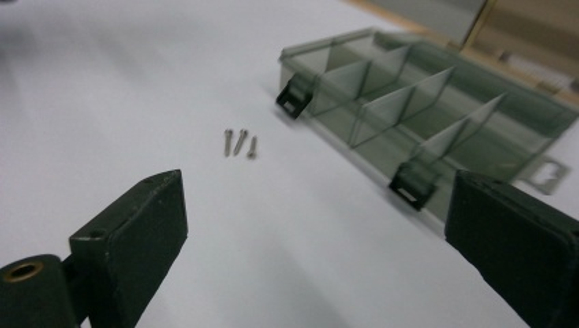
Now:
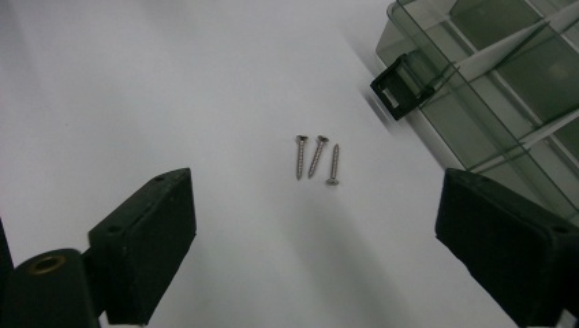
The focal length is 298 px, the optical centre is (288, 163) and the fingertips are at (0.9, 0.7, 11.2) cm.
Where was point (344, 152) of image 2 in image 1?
[260, 141]
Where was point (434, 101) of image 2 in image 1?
[325, 112]
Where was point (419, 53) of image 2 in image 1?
[298, 76]
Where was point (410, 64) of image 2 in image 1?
[295, 84]
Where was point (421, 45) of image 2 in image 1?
[298, 71]
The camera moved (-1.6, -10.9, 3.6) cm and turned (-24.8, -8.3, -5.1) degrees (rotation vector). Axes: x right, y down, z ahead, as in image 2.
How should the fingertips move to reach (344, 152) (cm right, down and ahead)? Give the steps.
In image 1: (260, 141)
Lens distortion: small
Corrected for the turn = (260, 141) rotated by (24.8, 8.3, 5.1) degrees = (312, -3)
Shift in y = -3 - 152 = -155 px
Pixels from centre = -3 - 163 = -166 px
Depth = (focal length · move down - pixels from centre · move ahead) / shift = (298 · (-10.9) - (-166) · 3.6) / (-155) = (-3248.2 - (-597.6)) / (-155) = -2650.6 / (-155) = 17.1 cm
Right of the camera = (x - centre x) · depth / focal length = (344 - 288) · 17.1 / 298 = 3.2 cm
Down from the camera = (y - centre y) · depth / focal length = (152 - 163) · 17.1 / 298 = -0.6 cm
Offset = (right, down, depth) - fingertips = (3.2, -0.6, 17.1) - (0.9, 0.7, 11.2) = (2.3, -1.3, 5.9) cm
Between the fingers? no
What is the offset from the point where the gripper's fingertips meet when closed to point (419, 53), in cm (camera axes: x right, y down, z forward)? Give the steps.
In image 1: (298, 76)
Lens distortion: small
Corrected for the turn = (298, 76) rotated by (24.8, 8.3, 5.1) degrees = (368, -97)
Shift in y = -97 - 53 = -150 px
Pixels from centre = -97 - 163 = -260 px
Depth = (focal length · move down - pixels from centre · move ahead) / shift = (298 · (-10.9) - (-260) · 3.6) / (-150) = (-3248.2 - (-936)) / (-150) = -2312.2 / (-150) = 15.4 cm
Right of the camera = (x - centre x) · depth / focal length = (419 - 288) · 15.4 / 298 = 6.8 cm
Down from the camera = (y - centre y) · depth / focal length = (53 - 163) · 15.4 / 298 = -5.7 cm
Offset = (right, down, depth) - fingertips = (6.8, -5.7, 15.4) - (0.9, 0.7, 11.2) = (5.9, -6.4, 4.2) cm
Between the fingers? no
